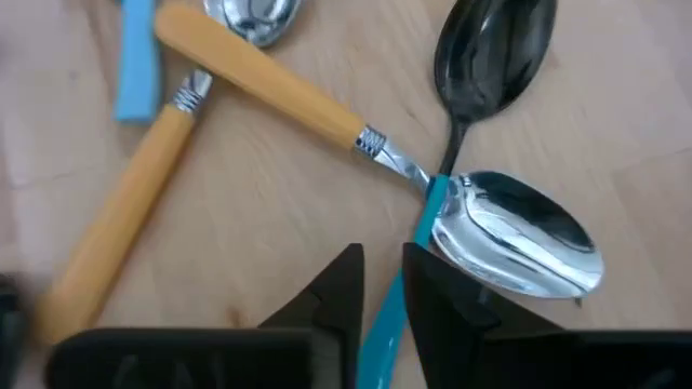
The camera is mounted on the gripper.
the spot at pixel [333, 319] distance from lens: 6.1 centimetres
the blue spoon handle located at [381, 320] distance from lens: 12.5 centimetres
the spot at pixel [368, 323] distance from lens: 12.9 centimetres
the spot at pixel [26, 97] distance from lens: 14.5 centimetres
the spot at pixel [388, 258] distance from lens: 13.3 centimetres
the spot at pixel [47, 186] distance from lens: 13.8 centimetres
